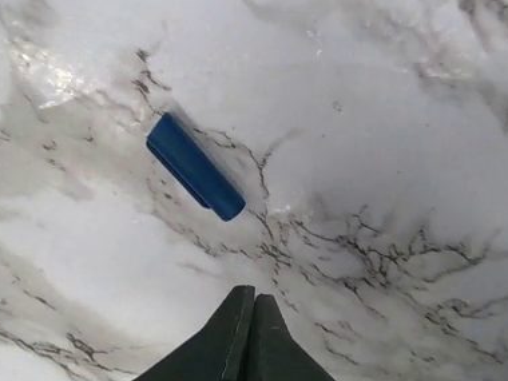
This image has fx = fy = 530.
Q: Need the small blue marker cap's length. Give it in centimeters.
A: 4.1 cm
Q: Can you estimate how wide the small blue marker cap actually is, in centimeters?
A: 1.3 cm
